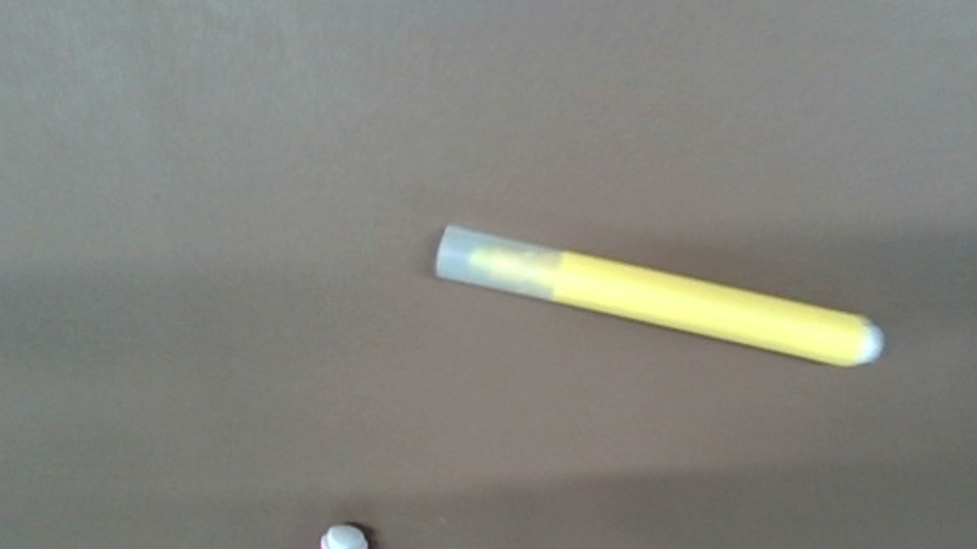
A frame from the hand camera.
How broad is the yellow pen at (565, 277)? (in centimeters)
1.5 centimeters
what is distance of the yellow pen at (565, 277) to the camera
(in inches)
8.6 inches
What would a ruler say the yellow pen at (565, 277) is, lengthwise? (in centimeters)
13.3 centimeters
